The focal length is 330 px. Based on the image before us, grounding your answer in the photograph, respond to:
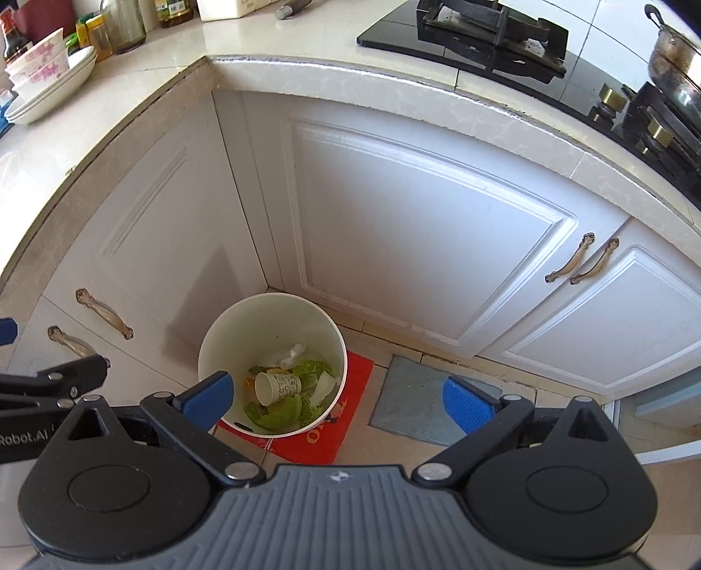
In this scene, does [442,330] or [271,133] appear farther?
[442,330]

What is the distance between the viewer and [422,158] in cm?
39.6

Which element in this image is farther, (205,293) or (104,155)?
(205,293)

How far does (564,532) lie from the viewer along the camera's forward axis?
0.108 ft

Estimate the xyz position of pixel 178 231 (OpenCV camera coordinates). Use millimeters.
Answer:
(-259, -112, 473)

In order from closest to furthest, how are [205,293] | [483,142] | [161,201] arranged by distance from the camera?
[483,142], [161,201], [205,293]

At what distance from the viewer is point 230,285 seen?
72.3 centimetres

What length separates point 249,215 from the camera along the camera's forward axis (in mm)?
675

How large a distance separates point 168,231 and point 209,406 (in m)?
0.429

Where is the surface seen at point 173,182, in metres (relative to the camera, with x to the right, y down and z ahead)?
(-0.246, -0.175, 0.414)

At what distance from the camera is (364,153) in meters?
0.427

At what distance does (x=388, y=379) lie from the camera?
3.099 feet

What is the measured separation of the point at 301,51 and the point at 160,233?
12.53 inches

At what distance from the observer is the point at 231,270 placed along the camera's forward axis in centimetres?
70.8

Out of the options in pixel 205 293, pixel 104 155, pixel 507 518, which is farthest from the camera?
pixel 205 293

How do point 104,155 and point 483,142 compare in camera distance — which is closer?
point 104,155

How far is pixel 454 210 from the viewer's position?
454 mm

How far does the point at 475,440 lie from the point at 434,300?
65.4cm

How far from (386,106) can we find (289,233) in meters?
0.420

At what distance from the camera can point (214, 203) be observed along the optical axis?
0.550 metres

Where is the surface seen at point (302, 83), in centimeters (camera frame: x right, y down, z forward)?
(-4.2, -24.4, 30.6)

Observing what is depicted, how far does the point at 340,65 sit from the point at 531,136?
212 millimetres

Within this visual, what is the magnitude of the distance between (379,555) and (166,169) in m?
0.487
